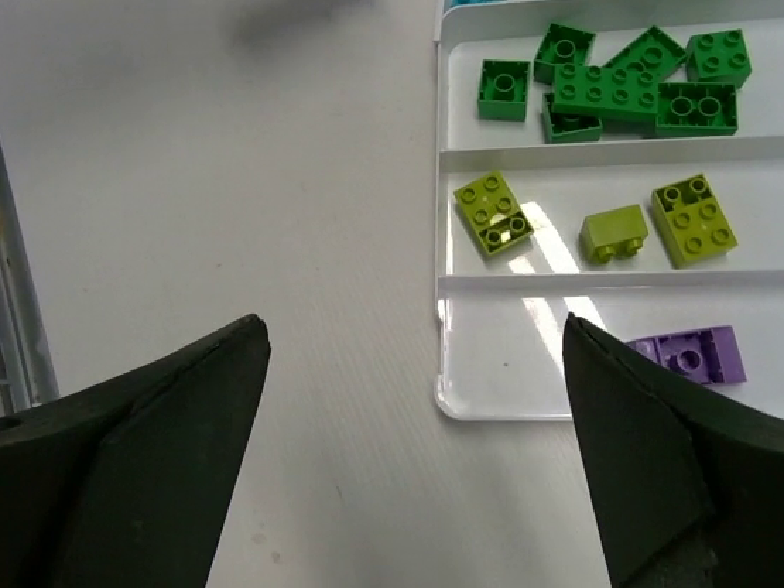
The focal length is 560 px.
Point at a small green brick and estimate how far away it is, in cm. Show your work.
Pixel: (718, 54)
Endpoints: (688, 58), (749, 58)
Size in pixels = 749 − 688 = 61 px
Real size ≈ 3.6 cm
Depth = focal length × real size ÷ size in pixels = 560 × 3.6 ÷ 61 = 33.0 cm
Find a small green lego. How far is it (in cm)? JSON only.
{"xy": [612, 232], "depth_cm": 31.4}
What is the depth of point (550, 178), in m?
0.360
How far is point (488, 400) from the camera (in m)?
0.330
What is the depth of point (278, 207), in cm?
38.7
